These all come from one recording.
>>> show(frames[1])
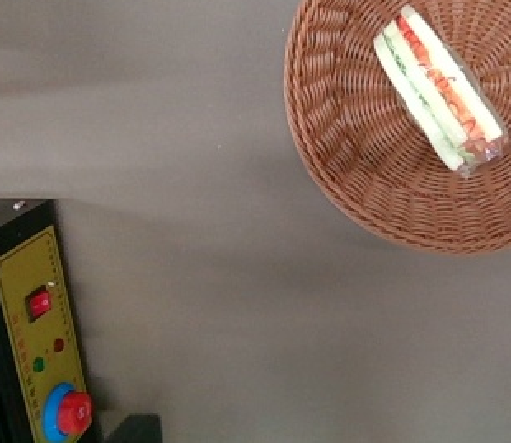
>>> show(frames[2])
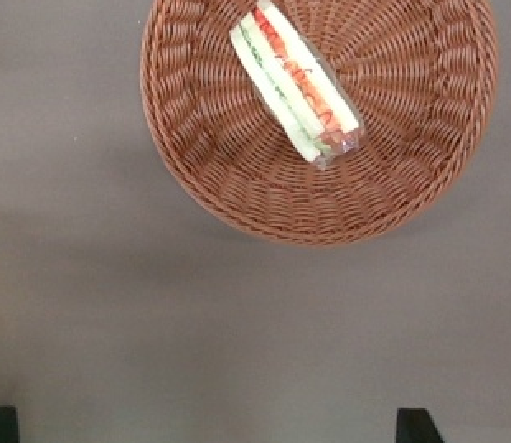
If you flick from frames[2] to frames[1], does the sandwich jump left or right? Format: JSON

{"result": "right"}

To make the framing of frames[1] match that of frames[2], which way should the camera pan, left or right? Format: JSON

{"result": "right"}

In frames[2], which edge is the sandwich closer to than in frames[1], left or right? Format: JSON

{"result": "left"}

